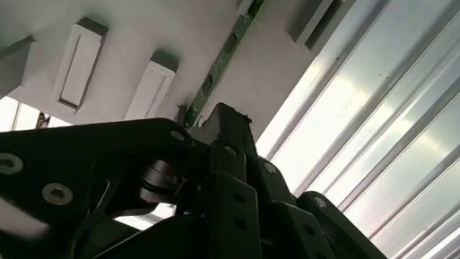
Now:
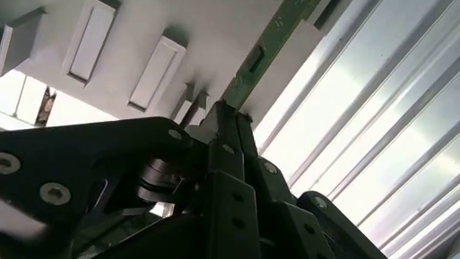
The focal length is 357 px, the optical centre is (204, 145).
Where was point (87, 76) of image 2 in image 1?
[78, 102]
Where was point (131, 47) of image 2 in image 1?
[121, 71]
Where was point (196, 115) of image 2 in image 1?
hidden
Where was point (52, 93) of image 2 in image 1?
[46, 117]
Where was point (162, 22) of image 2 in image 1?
[151, 46]
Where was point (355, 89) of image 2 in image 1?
[353, 108]
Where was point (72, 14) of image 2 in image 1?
[60, 41]
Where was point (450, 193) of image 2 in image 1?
[459, 211]
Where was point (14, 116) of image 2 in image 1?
hidden
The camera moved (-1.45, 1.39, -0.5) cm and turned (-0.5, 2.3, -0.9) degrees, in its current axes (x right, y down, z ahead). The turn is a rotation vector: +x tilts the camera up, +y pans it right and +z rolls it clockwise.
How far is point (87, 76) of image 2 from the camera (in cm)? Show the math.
Match in image 1: (78, 102)
Lens distortion: small
With the camera's turn undone = (78, 102) rotated by (0.5, -2.3, 0.9) degrees = (62, 96)
Shift in x = 62 - 87 = -25 px
Pixels from centre = 62 - 204 = -142 px
Depth = (focal length · move right - pixels from centre · move ahead) / shift = (357 · (-1.45) - (-142) · (-0.5)) / (-25) = (-517.65 - 71) / (-25) = -588.65 / (-25) = 23.5 cm
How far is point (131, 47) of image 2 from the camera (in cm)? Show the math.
Match in image 1: (121, 71)
Lens distortion: small
With the camera's turn undone = (121, 71) rotated by (0.5, -2.3, 0.9) degrees = (107, 66)
Shift in x = 107 - 131 = -24 px
Pixels from centre = 107 - 204 = -97 px
Depth = (focal length · move right - pixels from centre · move ahead) / shift = (357 · (-1.45) - (-97) · (-0.5)) / (-24) = (-517.65 - 48.5) / (-24) = -566.15 / (-24) = 23.6 cm
